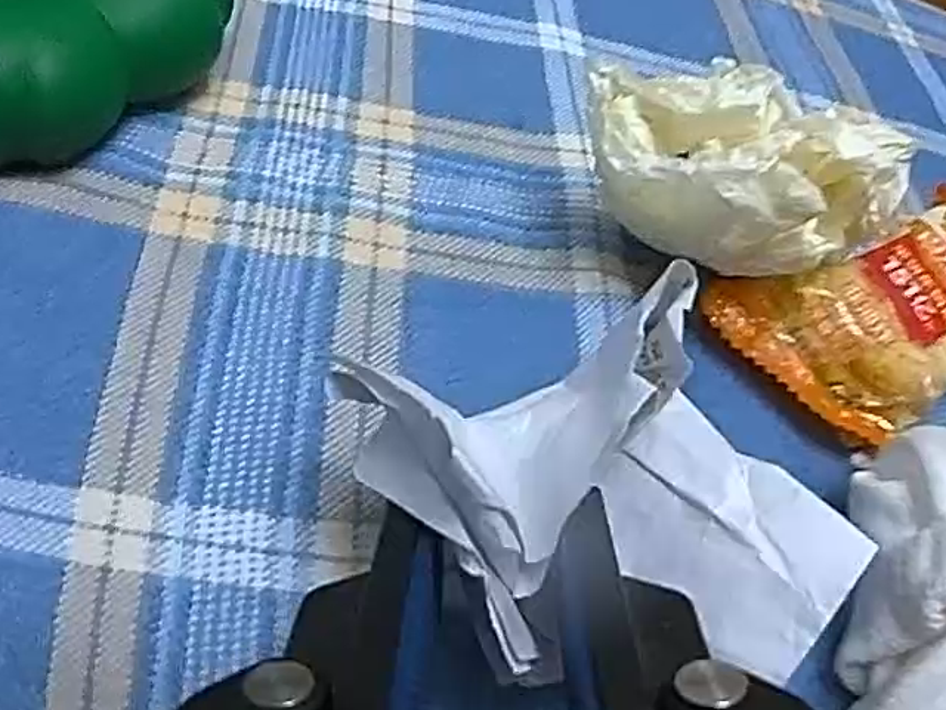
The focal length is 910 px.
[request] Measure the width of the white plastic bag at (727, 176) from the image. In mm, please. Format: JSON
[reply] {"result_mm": 42}
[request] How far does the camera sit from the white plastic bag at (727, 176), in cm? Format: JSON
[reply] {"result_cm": 16.1}
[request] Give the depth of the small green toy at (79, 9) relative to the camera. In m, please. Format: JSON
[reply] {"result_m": 0.163}
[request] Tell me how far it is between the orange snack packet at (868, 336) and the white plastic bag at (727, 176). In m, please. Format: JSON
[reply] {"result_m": 0.050}
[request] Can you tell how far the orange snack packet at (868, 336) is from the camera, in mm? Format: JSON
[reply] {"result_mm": 179}
